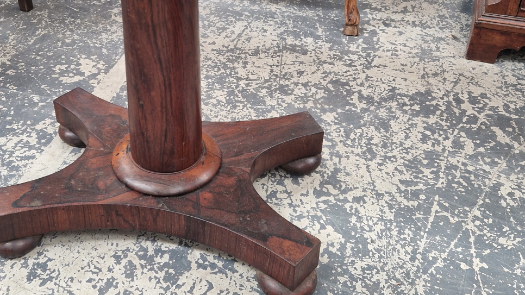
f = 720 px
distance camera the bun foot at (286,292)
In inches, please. 44.2 inches
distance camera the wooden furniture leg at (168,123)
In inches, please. 46.8 inches
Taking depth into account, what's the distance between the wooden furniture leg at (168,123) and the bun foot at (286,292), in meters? 0.324 meters
